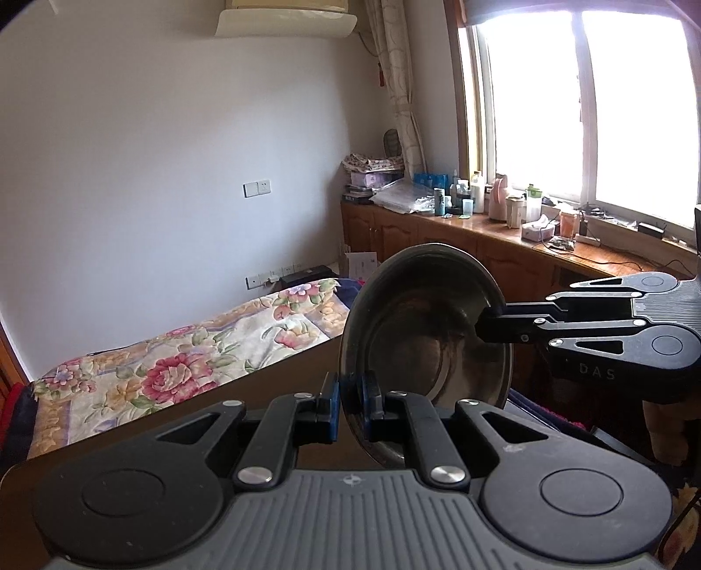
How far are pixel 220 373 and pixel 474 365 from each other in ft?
2.90

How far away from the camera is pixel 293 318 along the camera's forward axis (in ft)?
3.85

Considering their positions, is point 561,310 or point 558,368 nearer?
point 558,368

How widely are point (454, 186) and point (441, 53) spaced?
0.80 metres

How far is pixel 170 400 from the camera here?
79.5 cm

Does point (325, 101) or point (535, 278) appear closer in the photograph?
point (535, 278)

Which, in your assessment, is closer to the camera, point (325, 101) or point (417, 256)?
point (417, 256)

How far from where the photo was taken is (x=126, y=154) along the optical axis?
128.5cm

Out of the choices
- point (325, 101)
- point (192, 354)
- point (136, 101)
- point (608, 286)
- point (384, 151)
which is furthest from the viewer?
point (384, 151)

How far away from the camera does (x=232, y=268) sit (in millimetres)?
1866

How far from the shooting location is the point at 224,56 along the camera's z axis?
1.34m

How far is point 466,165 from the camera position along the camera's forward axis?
1576mm

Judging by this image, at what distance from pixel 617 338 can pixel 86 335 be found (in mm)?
2196

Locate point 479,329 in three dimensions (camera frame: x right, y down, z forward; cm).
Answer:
(7.6, 1.6, 18.8)

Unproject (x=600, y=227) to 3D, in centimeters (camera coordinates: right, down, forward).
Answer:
(103.0, -31.6, 105.3)

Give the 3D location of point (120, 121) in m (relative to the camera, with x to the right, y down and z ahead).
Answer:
(-1.247, -0.968, 1.187)

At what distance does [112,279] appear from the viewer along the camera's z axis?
1.47 metres

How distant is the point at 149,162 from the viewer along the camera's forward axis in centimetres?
137.5

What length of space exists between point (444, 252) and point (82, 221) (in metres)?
1.92

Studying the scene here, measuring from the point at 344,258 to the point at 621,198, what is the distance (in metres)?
1.66

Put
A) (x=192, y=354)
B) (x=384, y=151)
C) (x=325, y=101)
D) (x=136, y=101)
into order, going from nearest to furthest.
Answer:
(x=192, y=354)
(x=136, y=101)
(x=325, y=101)
(x=384, y=151)

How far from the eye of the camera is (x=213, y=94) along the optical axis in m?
1.41

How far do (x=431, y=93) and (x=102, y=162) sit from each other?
6.130ft
